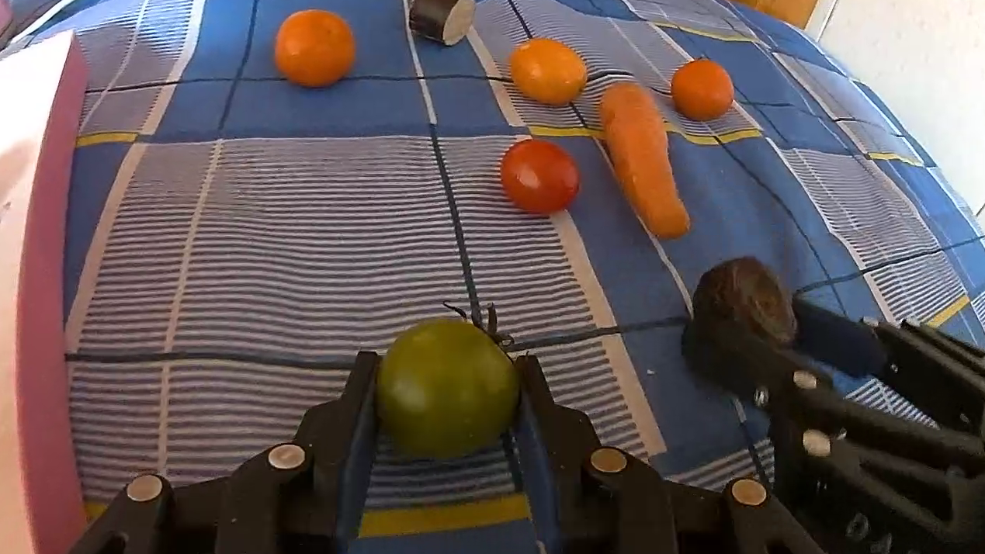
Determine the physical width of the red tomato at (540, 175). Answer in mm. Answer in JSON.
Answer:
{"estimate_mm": 31}
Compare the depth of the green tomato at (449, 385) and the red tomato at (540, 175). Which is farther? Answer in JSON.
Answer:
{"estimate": "red tomato"}
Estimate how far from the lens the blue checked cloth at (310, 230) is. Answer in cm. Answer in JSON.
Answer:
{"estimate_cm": 15.9}
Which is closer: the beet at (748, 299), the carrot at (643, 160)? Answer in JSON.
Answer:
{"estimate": "beet"}
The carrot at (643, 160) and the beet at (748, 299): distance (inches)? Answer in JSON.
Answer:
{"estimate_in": 3.1}
